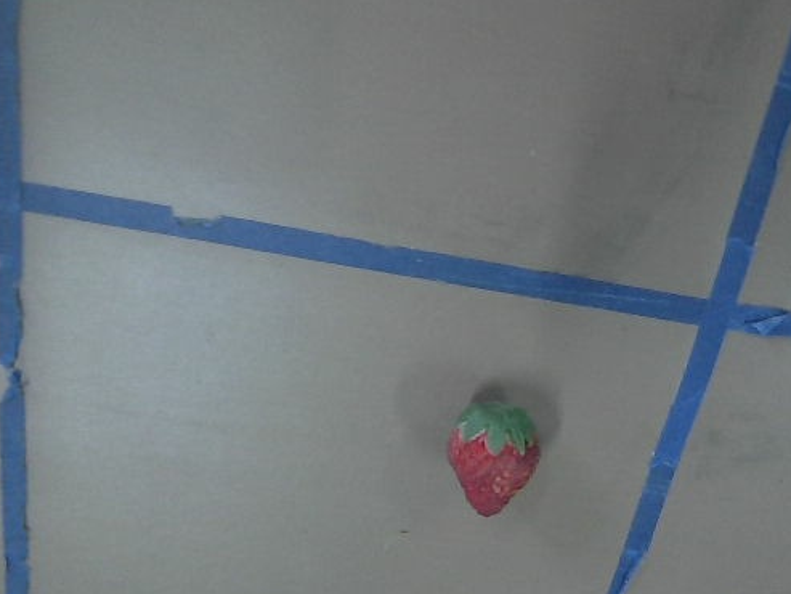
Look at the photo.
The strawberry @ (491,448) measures 30 mm across.
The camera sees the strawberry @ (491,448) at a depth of 249 mm.
